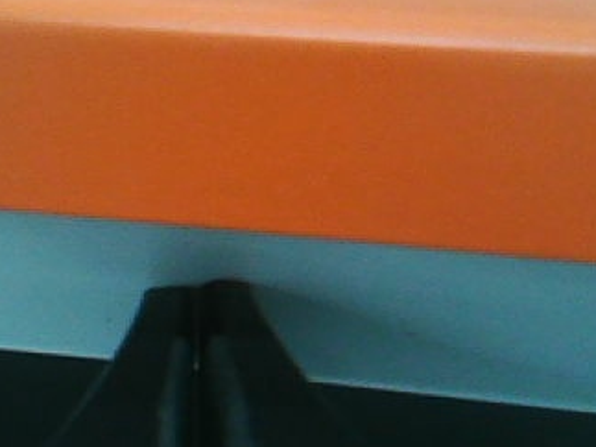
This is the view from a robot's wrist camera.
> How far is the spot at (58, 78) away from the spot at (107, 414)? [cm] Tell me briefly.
Approximately 3.2 cm.
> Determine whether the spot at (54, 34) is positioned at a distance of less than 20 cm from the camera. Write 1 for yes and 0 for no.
1
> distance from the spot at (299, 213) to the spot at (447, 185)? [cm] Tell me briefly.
Looks like 1.4 cm.
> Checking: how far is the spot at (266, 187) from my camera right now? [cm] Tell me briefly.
Looks like 8.6 cm.
